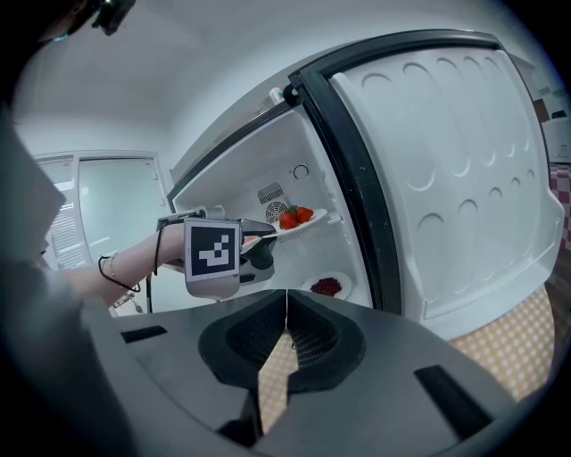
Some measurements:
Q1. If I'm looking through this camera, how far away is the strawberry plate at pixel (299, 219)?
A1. 25.3 cm

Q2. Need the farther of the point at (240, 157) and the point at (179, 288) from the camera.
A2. The point at (179, 288)

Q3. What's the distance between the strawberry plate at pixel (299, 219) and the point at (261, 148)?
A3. 16.1 cm

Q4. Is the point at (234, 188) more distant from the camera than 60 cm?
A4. No

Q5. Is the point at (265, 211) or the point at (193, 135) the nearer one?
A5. The point at (265, 211)

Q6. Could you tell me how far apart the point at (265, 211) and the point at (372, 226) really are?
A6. 36.4 cm

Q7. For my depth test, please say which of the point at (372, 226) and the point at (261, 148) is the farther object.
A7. The point at (261, 148)

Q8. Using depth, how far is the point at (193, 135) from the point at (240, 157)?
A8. 151.6 cm

